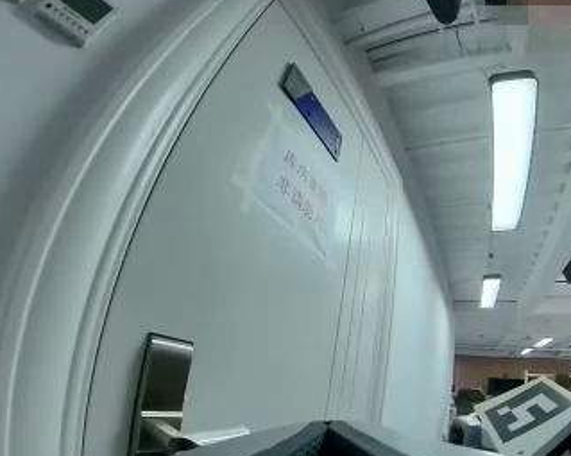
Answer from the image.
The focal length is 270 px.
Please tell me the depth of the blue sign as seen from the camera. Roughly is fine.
73 cm
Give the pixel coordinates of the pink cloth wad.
I'd need a view that shows the pink cloth wad, and this one doesn't.
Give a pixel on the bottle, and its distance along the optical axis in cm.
I don't see a bottle.
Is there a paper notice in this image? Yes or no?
yes
